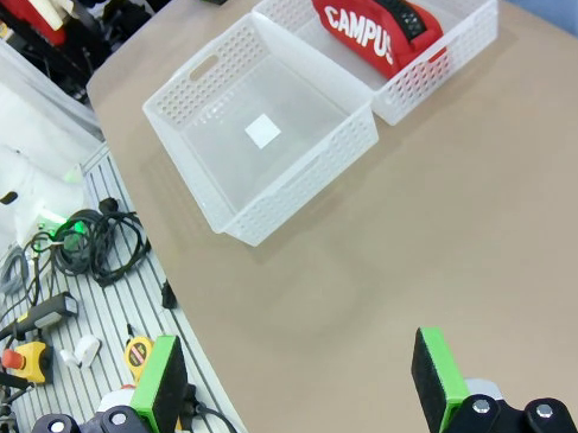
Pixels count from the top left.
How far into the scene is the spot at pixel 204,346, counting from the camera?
Approx. 47.3 centimeters.
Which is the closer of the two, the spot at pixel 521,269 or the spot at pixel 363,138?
The spot at pixel 521,269.
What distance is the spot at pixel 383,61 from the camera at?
Approx. 49.7 centimeters.
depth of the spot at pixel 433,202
Approx. 42.8 centimeters.
